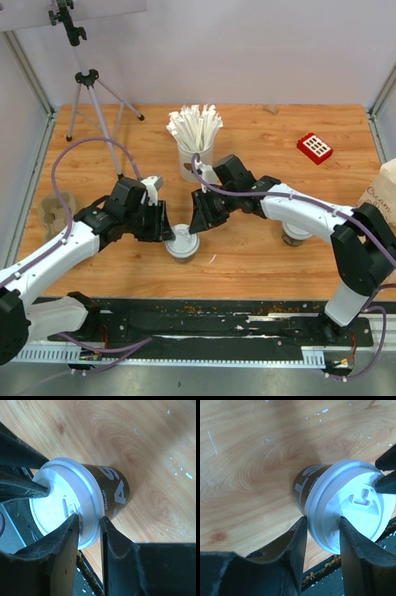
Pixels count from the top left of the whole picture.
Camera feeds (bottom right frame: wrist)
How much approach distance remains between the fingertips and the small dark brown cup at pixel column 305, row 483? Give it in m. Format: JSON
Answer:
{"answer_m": 0.048}
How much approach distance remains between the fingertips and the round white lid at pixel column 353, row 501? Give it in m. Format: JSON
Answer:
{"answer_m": 0.008}
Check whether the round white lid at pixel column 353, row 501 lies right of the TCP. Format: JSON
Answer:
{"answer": true}
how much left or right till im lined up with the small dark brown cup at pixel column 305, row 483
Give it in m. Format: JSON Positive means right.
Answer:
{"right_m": -0.018}
